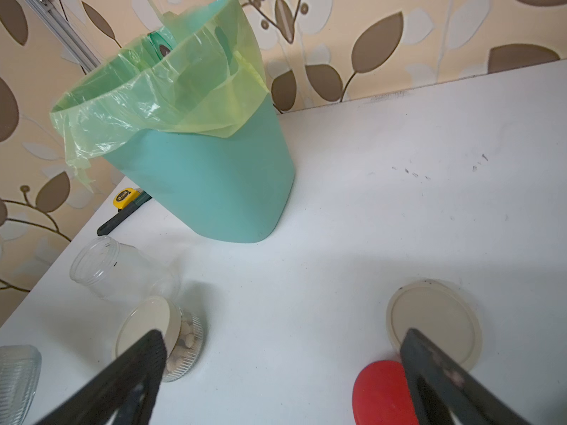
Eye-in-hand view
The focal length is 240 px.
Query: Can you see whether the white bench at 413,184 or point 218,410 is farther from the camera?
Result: The white bench at 413,184.
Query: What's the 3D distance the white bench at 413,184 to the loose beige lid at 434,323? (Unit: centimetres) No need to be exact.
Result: Looks like 19 cm.
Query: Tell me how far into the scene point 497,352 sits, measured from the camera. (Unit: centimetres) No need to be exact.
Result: Close to 22 cm.
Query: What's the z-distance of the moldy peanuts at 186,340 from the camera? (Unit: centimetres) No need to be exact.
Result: 30 cm or so.
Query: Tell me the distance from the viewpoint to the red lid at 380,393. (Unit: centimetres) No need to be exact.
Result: I'd say 21 cm.
